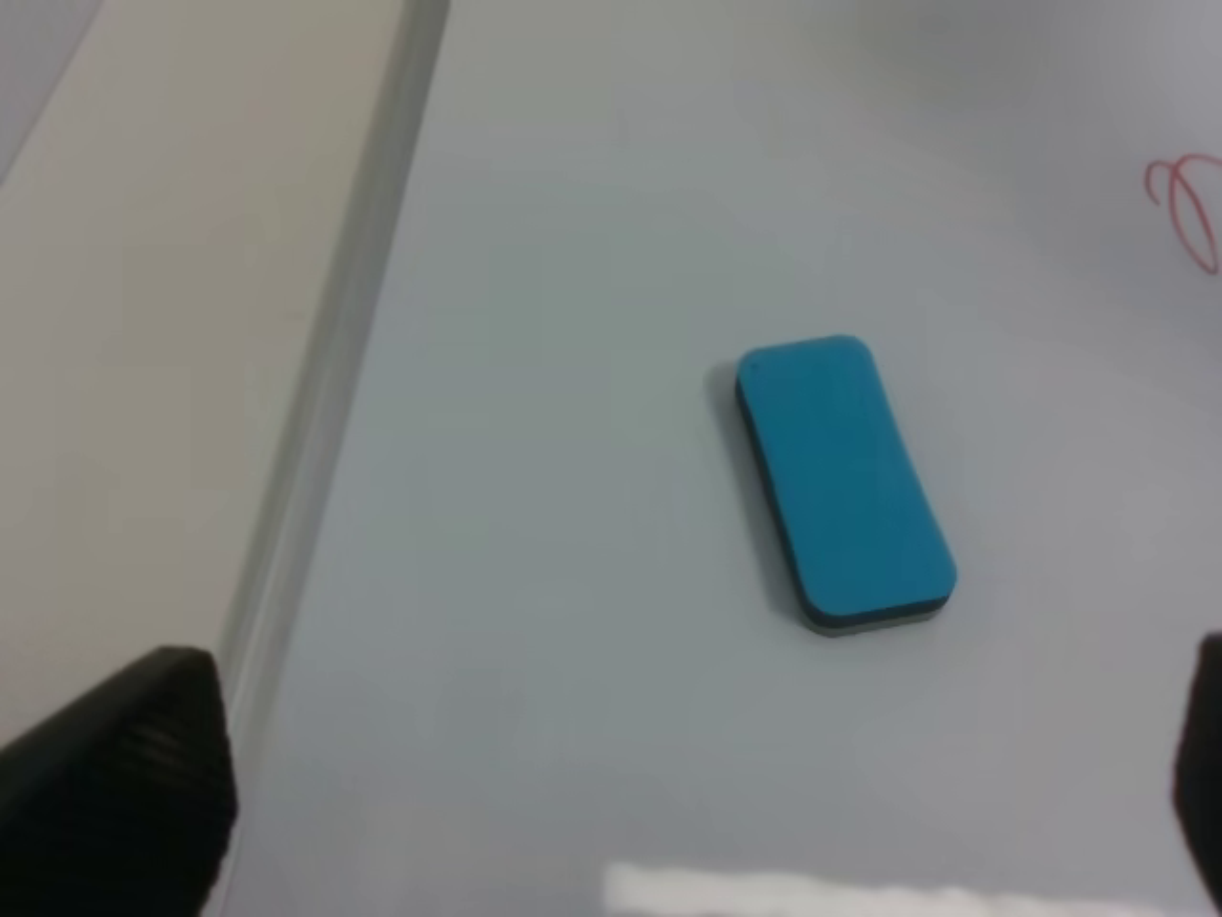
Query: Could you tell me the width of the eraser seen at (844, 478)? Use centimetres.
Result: 5.0
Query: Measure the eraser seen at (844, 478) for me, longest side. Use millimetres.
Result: 108
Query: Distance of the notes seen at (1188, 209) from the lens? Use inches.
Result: 18.5
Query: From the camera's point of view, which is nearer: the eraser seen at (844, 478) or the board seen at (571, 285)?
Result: eraser
